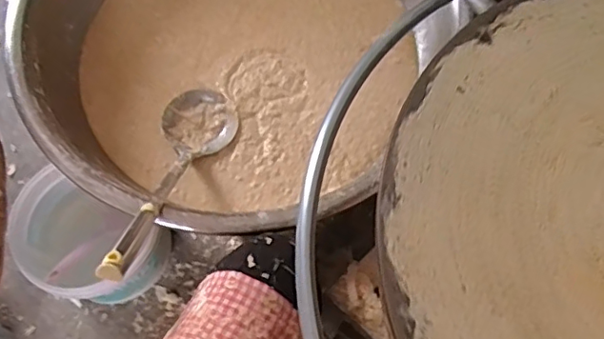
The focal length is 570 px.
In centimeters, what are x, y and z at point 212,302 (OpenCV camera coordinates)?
(-8.7, 13.0, 55.2)

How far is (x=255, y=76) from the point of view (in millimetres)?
844

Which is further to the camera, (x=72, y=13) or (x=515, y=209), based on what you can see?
(x=72, y=13)

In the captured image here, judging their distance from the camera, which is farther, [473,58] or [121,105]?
[121,105]

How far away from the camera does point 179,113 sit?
81.2 centimetres

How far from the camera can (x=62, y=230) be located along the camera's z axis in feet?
3.348

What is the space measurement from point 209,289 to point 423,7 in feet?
1.229

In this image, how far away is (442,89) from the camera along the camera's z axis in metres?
0.527

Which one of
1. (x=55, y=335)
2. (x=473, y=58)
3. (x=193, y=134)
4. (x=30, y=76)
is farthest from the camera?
(x=55, y=335)

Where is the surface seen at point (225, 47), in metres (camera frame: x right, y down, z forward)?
(-0.117, -0.186, 0.860)

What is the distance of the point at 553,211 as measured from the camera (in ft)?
1.577

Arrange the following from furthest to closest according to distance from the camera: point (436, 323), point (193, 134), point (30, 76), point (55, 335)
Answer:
point (55, 335) → point (193, 134) → point (30, 76) → point (436, 323)

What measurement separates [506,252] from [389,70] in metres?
0.436

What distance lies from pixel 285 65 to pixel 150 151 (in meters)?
0.237

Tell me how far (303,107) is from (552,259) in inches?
17.59

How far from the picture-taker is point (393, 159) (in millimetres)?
501

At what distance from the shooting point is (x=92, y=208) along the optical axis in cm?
104.4

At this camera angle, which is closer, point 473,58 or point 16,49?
point 473,58

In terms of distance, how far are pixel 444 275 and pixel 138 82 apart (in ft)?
1.863

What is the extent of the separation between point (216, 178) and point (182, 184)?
4.7 centimetres

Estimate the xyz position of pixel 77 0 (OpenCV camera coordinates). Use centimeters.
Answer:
(-33.3, -25.1, 83.9)

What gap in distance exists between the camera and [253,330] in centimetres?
53.7

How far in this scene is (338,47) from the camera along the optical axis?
862 millimetres
